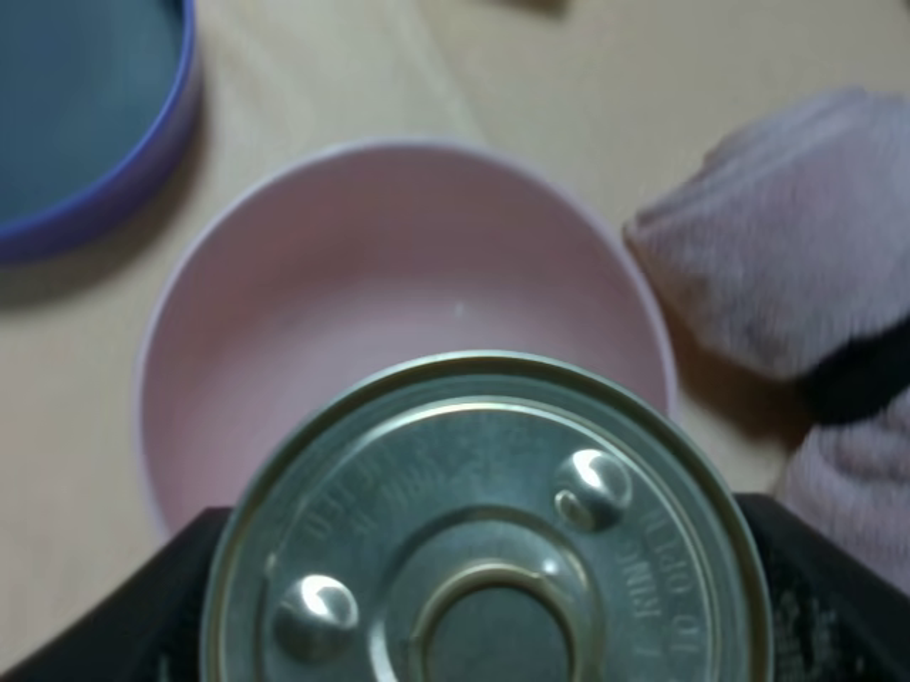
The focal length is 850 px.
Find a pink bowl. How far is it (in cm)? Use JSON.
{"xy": [383, 270], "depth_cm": 29.6}
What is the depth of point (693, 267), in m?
0.281
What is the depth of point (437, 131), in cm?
32.7
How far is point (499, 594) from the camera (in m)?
0.091
